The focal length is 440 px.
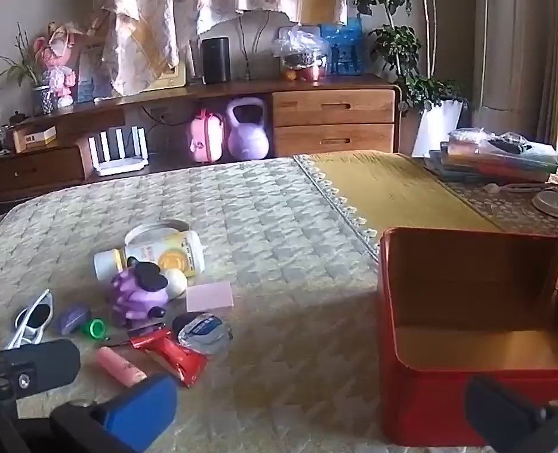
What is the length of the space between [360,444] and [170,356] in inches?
5.82

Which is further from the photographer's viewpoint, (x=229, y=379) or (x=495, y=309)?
(x=495, y=309)

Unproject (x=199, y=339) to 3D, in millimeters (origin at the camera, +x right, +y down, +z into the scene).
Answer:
(-62, 85, 328)

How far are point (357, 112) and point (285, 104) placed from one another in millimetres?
288

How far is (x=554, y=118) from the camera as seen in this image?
1466mm

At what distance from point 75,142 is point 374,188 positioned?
1.553 metres

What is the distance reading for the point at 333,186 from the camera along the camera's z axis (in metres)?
0.648

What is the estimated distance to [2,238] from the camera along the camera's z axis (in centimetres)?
56.6

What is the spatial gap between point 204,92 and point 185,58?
27.8 centimetres

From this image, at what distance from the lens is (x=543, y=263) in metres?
0.354

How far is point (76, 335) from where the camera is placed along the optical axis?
361 mm

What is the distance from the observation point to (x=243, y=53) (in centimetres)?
195.7

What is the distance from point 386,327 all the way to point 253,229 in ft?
0.950

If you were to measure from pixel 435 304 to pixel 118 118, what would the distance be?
180.4 centimetres

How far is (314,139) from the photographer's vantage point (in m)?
1.777

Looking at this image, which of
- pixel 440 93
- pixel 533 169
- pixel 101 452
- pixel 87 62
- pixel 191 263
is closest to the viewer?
pixel 101 452

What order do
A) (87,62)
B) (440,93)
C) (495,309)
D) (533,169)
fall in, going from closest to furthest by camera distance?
1. (495,309)
2. (533,169)
3. (440,93)
4. (87,62)

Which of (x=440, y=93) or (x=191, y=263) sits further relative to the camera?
(x=440, y=93)

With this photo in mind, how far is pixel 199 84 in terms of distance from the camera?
1920 millimetres

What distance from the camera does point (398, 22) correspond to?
5.792 feet

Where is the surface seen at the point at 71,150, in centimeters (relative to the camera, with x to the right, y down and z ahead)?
(-89.1, -34.0, 174.5)

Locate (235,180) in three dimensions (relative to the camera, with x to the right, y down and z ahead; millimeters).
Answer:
(-68, -71, 687)
